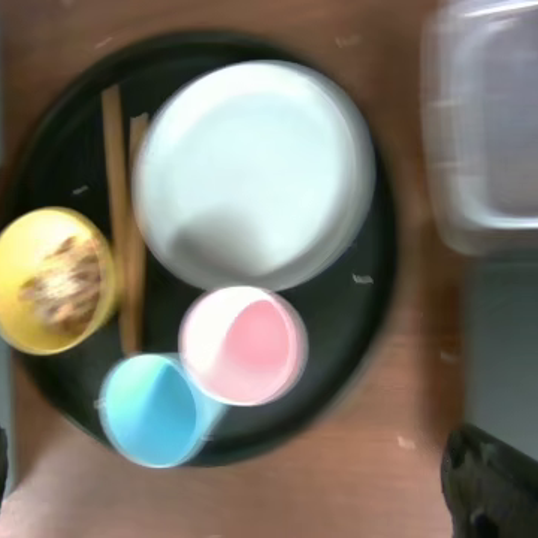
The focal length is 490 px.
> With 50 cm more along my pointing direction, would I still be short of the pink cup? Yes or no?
no
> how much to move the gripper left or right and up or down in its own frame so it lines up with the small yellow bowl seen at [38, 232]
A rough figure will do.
17 cm to the left and 8 cm down
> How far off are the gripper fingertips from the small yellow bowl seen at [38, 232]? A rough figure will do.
approximately 38 cm
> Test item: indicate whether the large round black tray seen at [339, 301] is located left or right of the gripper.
right
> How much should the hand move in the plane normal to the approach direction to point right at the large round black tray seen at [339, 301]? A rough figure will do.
9 cm to the right and 11 cm down
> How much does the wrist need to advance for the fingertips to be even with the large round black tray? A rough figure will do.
approximately 26 cm
